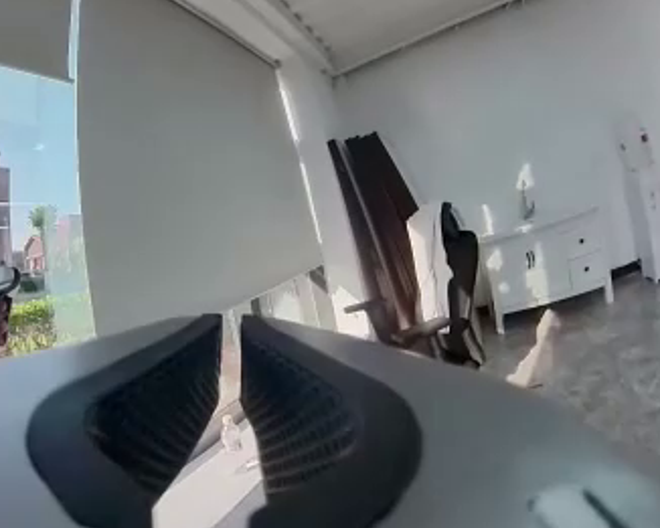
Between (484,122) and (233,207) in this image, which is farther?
(484,122)

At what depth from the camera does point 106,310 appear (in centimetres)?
79.5

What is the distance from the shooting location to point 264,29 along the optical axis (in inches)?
67.32

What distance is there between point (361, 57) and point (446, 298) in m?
2.63

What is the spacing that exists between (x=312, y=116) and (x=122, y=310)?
6.651 feet

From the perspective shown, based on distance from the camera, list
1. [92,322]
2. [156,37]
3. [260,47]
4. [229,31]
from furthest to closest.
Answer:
1. [260,47]
2. [229,31]
3. [156,37]
4. [92,322]

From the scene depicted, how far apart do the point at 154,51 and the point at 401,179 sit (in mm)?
1909

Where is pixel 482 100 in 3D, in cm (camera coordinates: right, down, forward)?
(161.9, -147.5, 279.1)

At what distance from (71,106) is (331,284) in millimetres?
2090

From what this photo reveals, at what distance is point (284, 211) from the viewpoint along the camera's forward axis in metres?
1.97

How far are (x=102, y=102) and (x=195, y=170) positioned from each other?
51.6cm

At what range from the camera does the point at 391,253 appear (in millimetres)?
2466

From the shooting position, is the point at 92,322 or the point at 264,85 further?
the point at 264,85

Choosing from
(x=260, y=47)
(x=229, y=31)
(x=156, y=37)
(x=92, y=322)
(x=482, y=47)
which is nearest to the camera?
(x=92, y=322)

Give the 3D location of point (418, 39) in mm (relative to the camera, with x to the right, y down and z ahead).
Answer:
(1067, -2165, 2669)

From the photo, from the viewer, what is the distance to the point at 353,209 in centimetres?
239.3

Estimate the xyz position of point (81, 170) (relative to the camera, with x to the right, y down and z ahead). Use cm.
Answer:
(-75.0, -24.6, 70.0)

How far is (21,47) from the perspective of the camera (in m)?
0.44

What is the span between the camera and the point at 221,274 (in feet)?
4.34

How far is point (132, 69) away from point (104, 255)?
30.89 inches

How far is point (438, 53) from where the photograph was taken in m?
2.80

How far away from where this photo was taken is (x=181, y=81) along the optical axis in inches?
45.20

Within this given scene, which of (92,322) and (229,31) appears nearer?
(92,322)
